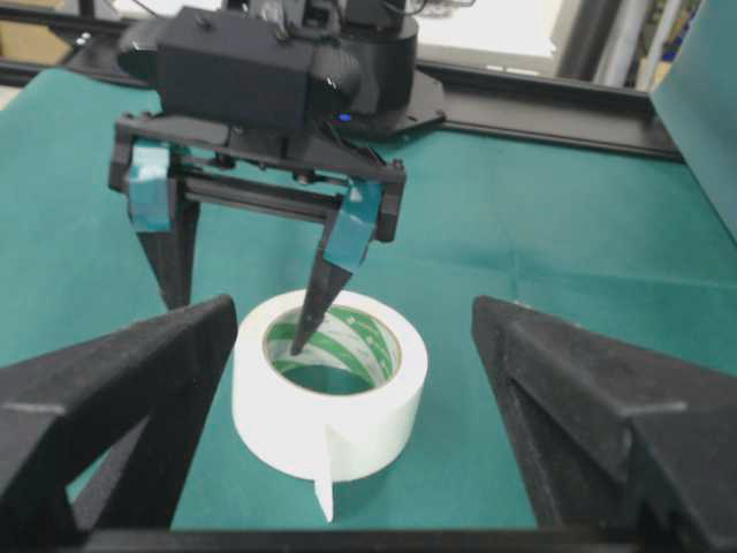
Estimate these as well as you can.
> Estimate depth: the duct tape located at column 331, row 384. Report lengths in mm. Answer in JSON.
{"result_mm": 474}
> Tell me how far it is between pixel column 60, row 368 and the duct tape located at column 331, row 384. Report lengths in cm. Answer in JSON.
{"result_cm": 38}
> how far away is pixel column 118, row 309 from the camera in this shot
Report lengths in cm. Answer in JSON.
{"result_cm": 51}
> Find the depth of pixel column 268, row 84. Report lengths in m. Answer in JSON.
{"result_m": 0.27}
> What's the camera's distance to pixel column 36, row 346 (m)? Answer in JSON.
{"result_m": 0.47}
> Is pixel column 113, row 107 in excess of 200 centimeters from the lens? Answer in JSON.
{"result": false}
